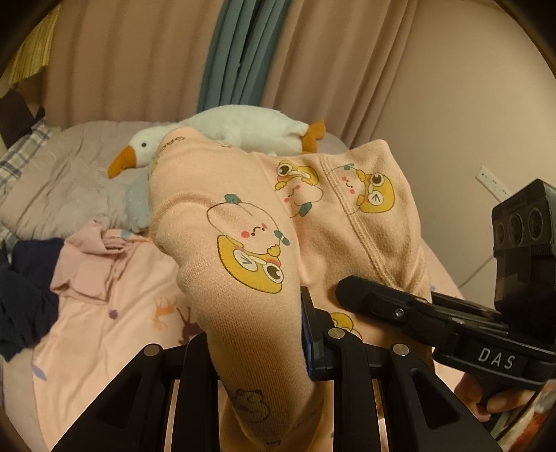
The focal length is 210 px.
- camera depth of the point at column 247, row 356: 2.4 in
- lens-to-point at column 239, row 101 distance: 35.9 in
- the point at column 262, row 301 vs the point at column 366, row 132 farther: the point at column 366, row 132
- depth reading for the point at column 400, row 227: 4.9 in
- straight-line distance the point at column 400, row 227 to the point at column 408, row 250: 0.6 in
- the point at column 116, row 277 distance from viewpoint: 15.1 in
